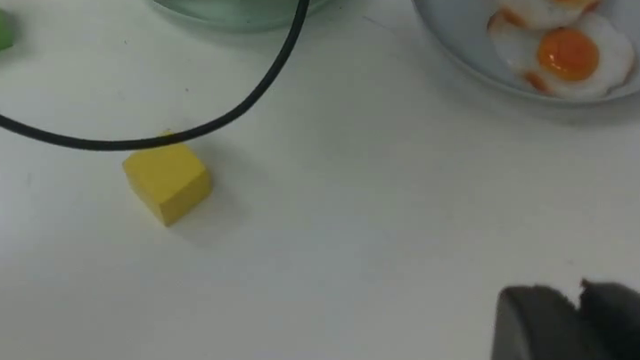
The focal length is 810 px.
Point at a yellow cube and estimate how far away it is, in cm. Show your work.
Position in the image: (168, 174)
Edge pixels: (146, 150), (193, 207)
Span in the image = √((193 − 146)² + (207 − 150)²) = 74 px
Actual span ≈ 4.4 cm
Depth = focal length × actual span ÷ span in the image = 810 × 4.4 ÷ 74 = 48.2 cm
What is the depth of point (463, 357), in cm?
44.4
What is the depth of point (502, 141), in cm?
50.4
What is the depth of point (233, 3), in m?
0.551
